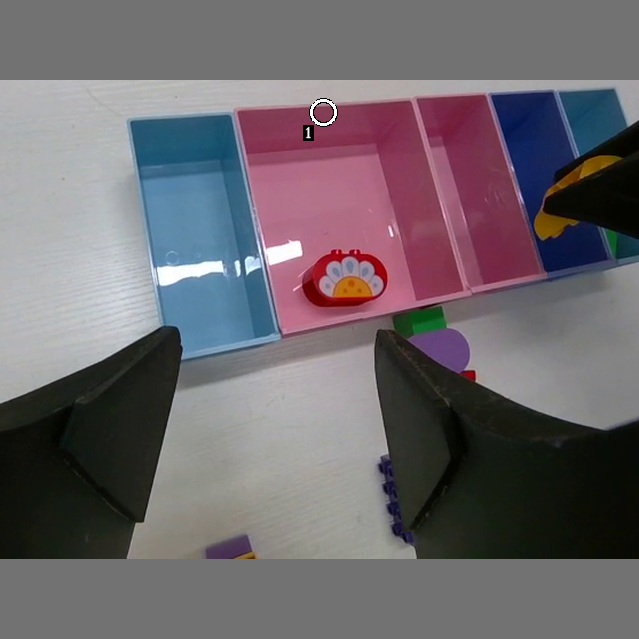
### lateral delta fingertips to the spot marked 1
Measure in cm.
2.9 right

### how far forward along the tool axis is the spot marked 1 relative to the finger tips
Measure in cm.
24.8

